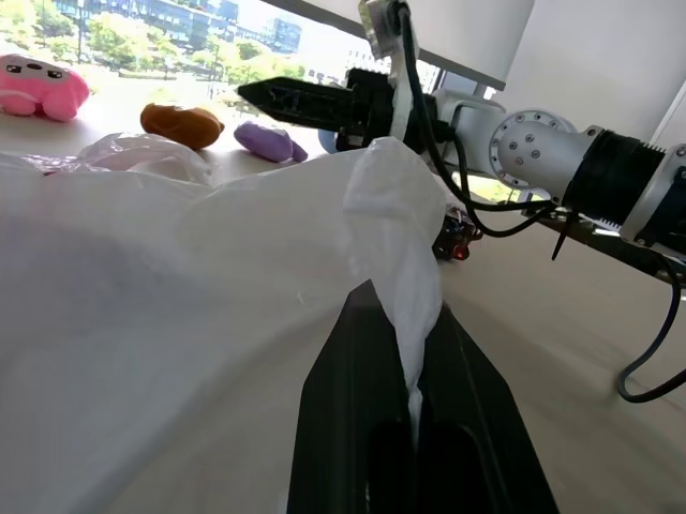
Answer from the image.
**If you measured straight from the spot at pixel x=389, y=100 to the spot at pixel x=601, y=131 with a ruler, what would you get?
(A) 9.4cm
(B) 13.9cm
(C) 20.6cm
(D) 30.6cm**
B

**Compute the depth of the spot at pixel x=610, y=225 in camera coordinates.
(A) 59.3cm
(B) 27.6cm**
B

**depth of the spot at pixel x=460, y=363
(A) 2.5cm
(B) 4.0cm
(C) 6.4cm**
C

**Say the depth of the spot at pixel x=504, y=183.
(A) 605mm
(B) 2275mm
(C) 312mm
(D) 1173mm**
C

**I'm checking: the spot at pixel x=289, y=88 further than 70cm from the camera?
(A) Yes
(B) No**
B

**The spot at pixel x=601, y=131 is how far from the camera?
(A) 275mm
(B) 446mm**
A

